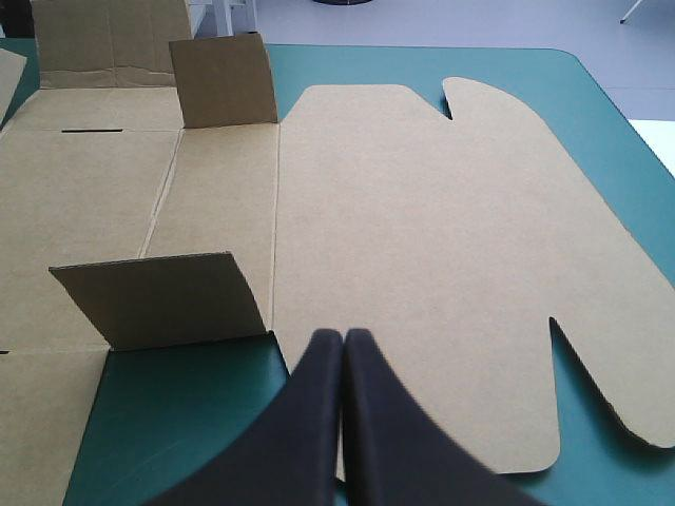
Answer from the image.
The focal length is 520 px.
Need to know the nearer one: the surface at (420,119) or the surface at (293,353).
the surface at (293,353)
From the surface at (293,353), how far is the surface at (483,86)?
approximately 0.443 m
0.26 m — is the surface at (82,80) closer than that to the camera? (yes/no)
no
